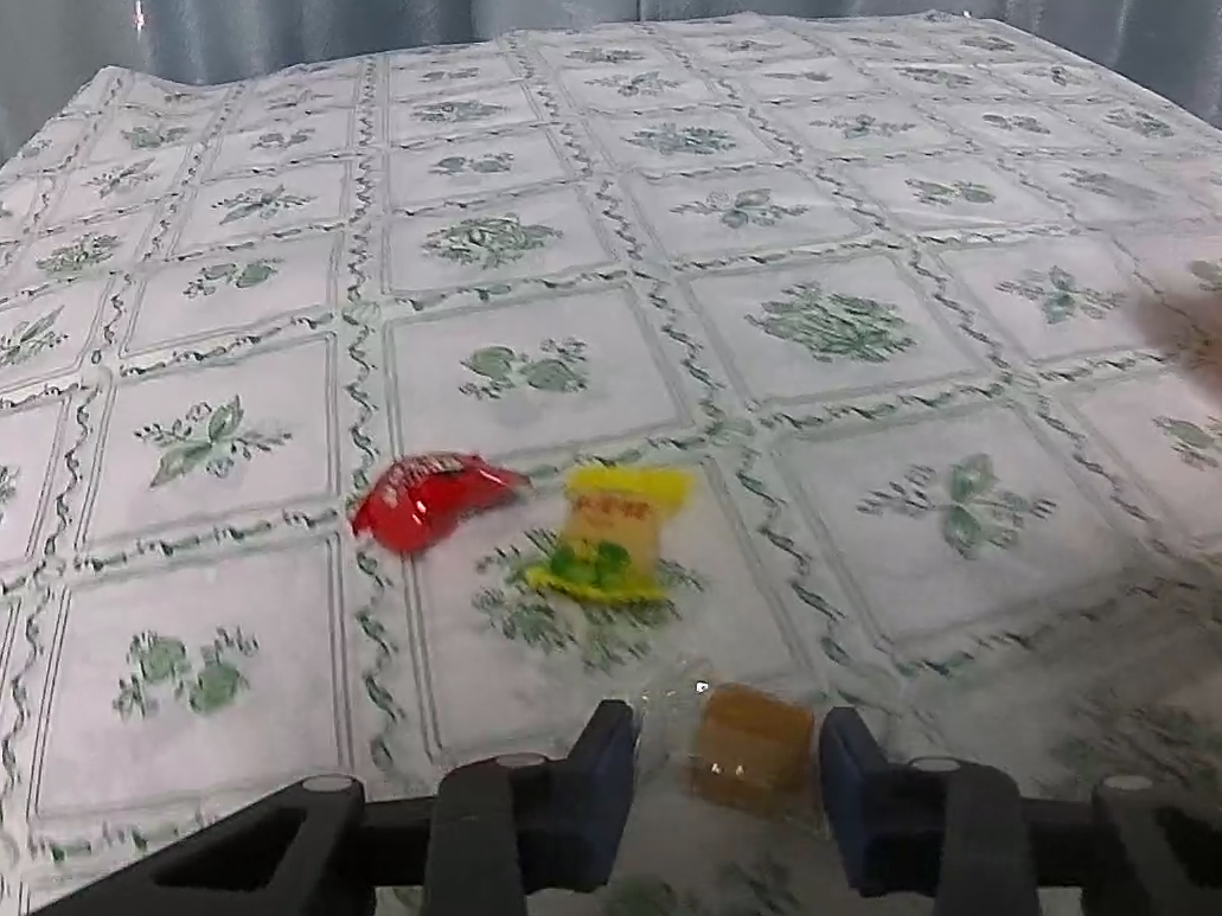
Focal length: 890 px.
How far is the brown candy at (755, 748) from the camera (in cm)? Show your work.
Actual size ≈ 2.2 cm
Edges: (739, 810), (769, 695)
Apparent size = √((769 − 739)² + (810 − 695)²) = 119 px
Depth = focal length × actual size / apparent size = 890 × 2.2 / 119 = 16.5 cm
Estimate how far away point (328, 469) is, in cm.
22.5
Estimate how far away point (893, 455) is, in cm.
24.1
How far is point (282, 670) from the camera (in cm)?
17.9
